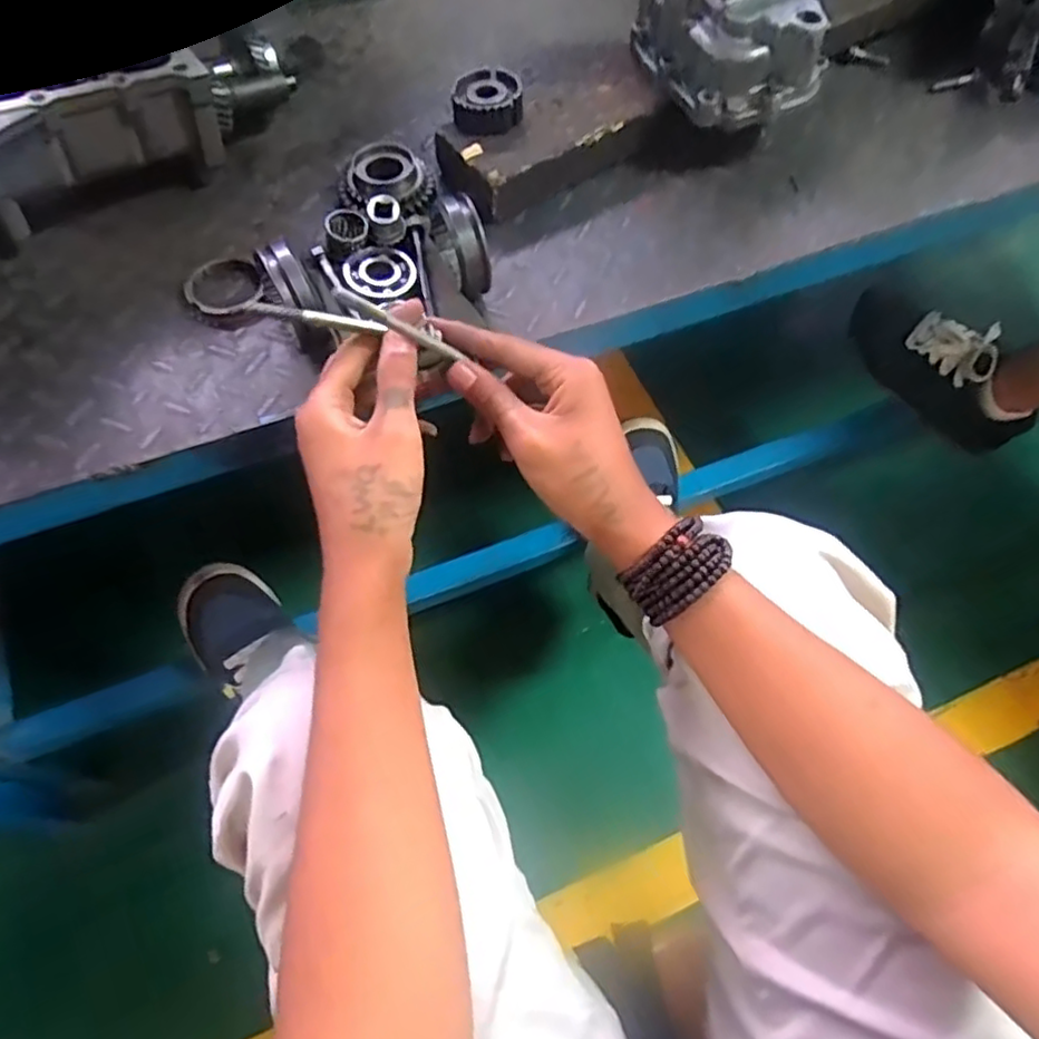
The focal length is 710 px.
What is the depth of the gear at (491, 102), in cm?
57.5
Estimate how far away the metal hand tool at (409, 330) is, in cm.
39.4
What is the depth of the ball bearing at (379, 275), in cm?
51.6
